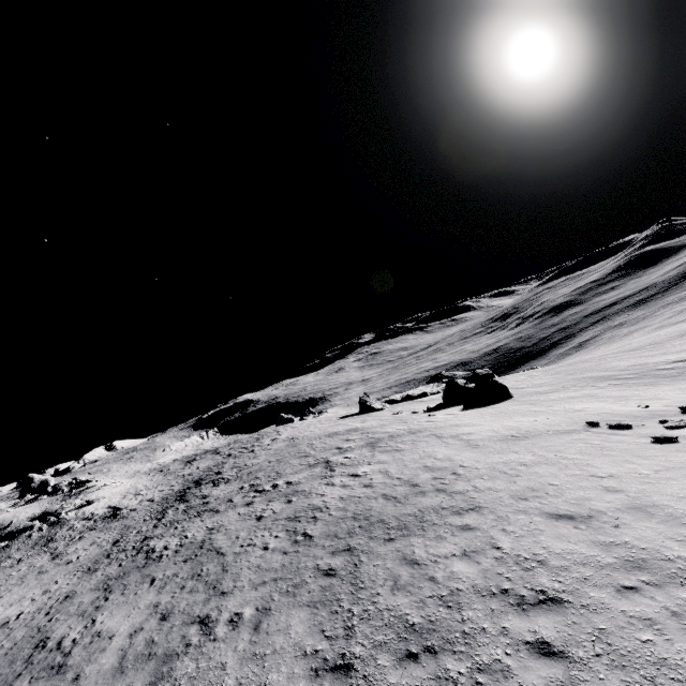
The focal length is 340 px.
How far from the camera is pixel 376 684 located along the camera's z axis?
19.7 feet

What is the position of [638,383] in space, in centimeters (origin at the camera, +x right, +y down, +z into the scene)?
(2334, 318, 2711)

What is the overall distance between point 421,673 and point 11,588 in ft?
91.5

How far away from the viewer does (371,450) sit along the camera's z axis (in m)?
20.9

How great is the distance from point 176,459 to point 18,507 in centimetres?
1934

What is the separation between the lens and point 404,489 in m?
13.7

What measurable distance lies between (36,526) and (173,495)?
16.0 meters

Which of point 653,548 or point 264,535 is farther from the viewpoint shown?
point 264,535

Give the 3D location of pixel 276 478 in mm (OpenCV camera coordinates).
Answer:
(-4276, 8654, 21891)

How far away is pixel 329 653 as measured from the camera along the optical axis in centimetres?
701

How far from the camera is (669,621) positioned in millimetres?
5414

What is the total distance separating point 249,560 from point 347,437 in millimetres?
14761

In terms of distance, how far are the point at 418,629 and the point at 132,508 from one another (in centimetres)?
3384

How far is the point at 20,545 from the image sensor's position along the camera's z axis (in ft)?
101

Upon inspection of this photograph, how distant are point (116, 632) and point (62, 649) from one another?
84.9 inches

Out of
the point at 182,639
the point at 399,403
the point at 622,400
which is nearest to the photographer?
the point at 182,639

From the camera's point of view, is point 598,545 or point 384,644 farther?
point 598,545

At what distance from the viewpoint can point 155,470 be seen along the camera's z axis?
49.9 m

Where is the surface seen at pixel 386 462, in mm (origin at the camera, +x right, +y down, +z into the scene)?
(2250, 6196, 17781)

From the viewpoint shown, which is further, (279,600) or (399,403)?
(399,403)

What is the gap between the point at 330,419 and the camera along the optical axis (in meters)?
42.4

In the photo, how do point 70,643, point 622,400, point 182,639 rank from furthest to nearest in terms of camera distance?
point 622,400, point 70,643, point 182,639
